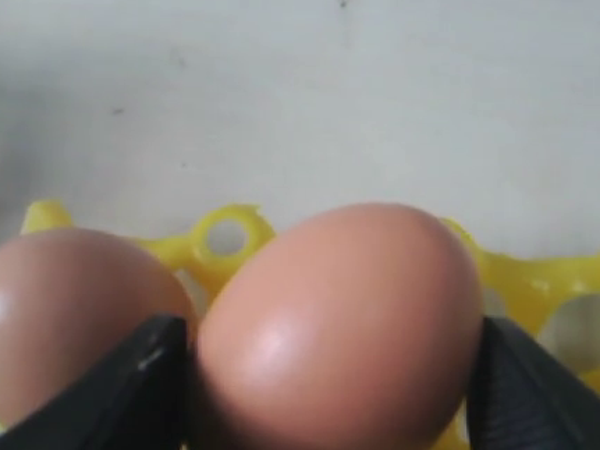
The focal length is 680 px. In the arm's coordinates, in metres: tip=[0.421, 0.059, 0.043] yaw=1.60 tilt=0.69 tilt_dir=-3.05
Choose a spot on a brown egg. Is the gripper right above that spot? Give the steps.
Brown egg: at (338, 364)
Going straight down, the gripper lands at: (333, 363)
Gap right in the picture: about 0.001 m
Gap up in the picture: about -0.002 m
Picture right, in the arm's axes = (cos(yaw), sin(yaw)) = (cos(1.60), sin(1.60)) = (-0.029, 1.000)
Picture up, in the arm's axes = (-sin(yaw), cos(yaw)) = (-1.000, -0.029)
Move = gap right * picture right + gap up * picture up = 0.001 * (-0.029, 1.000) + (-0.002) * (-1.000, -0.029) = (0.002, 0.001) m
Goal = tip + move = (0.421, 0.059) + (0.002, 0.001) = (0.423, 0.060) m
Length of the move = sqrt(0.002^2 + 0.001^2) = 0.002 m
Lined up (within 0.02 m)? 0.002 < 0.02, so yes
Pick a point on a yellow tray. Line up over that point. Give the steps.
Yellow tray: at (561, 294)
Going straight down, the gripper lands at: (333, 363)
Gap right in the picture: about 0.056 m
Gap up in the picture: about 0.021 m
Picture right, in the arm's axes = (cos(yaw), sin(yaw)) = (cos(1.60), sin(1.60)) = (-0.029, 1.000)
Picture up, in the arm's axes = (-sin(yaw), cos(yaw)) = (-1.000, -0.029)
Move = gap right * picture right + gap up * picture up = 0.056 * (-0.029, 1.000) + 0.021 * (-1.000, -0.029) = (-0.023, 0.055) m
Goal = tip + move = (0.421, 0.059) + (-0.023, 0.055) = (0.398, 0.114) m
Length of the move = sqrt((-0.023)^2 + 0.055^2) = 0.060 m
Already lined up (within 0.02 m)? 0.060 >= 0.02, so no
